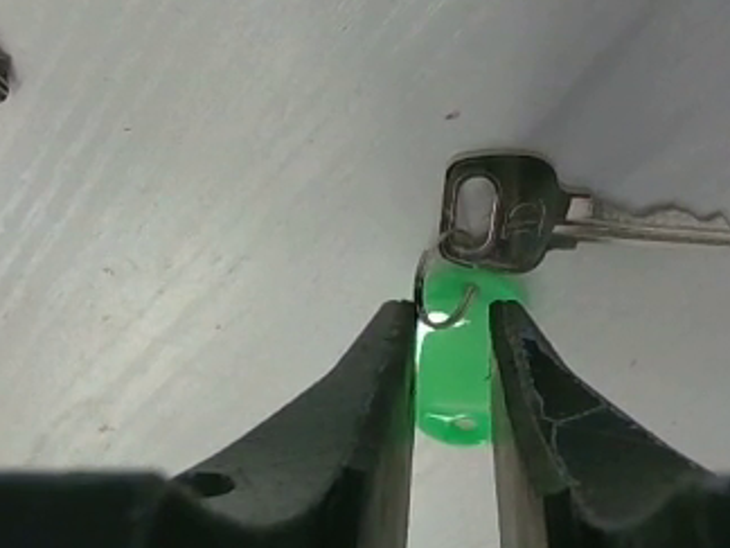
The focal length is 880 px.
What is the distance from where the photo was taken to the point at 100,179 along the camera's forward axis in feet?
0.509

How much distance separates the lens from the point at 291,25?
0.133 metres

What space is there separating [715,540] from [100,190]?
0.457 ft

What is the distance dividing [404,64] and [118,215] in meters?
0.059

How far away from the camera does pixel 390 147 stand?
145mm

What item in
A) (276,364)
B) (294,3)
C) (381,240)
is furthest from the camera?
(276,364)

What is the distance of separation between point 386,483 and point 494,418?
0.050 metres

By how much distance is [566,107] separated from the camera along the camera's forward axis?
0.137m

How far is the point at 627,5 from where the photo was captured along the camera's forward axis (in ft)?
0.410

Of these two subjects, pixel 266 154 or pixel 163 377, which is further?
pixel 163 377

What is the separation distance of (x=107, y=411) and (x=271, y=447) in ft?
0.380

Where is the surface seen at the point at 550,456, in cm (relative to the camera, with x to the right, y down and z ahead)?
(1.7, 1.7, 8.2)

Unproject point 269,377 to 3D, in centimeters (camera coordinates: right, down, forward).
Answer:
(-1.9, 2.1, 18.2)

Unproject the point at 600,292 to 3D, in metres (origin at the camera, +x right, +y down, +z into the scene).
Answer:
(0.044, 0.003, 0.160)

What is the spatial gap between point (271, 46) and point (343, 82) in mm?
12

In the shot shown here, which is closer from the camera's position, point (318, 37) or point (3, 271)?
point (318, 37)

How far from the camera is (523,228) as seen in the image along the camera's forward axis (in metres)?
0.150

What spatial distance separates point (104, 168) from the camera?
0.153m

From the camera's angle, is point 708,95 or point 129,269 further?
point 129,269

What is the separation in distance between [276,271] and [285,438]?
78 mm

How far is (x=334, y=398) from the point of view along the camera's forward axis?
0.101 meters

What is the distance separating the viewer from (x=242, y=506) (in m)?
0.069

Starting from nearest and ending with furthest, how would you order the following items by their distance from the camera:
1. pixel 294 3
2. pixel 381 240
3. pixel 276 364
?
pixel 294 3, pixel 381 240, pixel 276 364
